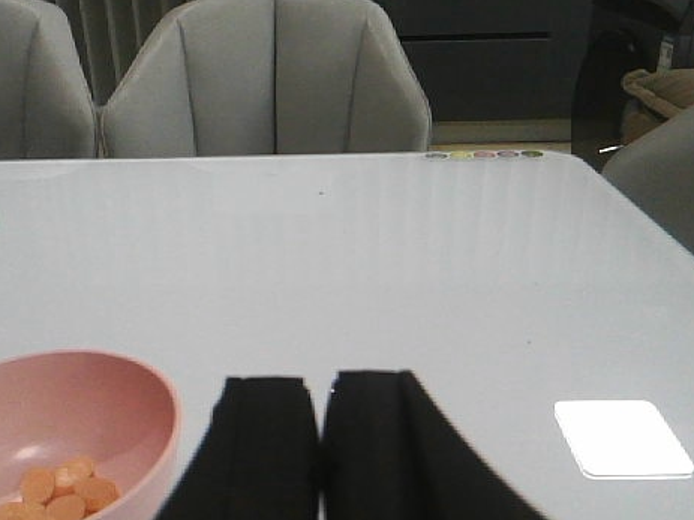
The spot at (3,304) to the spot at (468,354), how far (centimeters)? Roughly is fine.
about 34 centimeters
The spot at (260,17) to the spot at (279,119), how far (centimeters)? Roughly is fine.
about 16 centimeters
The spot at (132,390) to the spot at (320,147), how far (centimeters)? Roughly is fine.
about 79 centimeters
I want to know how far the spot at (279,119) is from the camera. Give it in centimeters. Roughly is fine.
about 114 centimeters
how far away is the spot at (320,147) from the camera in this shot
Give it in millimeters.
about 1128 millimeters
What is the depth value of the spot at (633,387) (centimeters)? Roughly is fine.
about 46 centimeters
